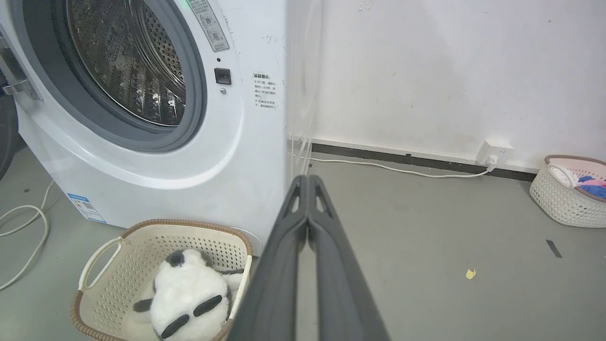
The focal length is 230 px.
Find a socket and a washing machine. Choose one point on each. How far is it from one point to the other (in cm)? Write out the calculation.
Socket: pixel (495, 147), depth ~ 81.8 cm
Washing machine: pixel (161, 86), depth ~ 63.4 cm
Offset in the image plane ~ 110.0 cm
Depth offset = 81.8 - 63.4 = 18.4 cm
Straight-line distance = sqrt(offset in the image plane**2 + depth offset**2) = sqrt(110.0**2 + 18.4**2) = 111.5 cm
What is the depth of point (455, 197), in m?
0.829
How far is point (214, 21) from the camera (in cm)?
29.1
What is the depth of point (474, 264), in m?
0.632
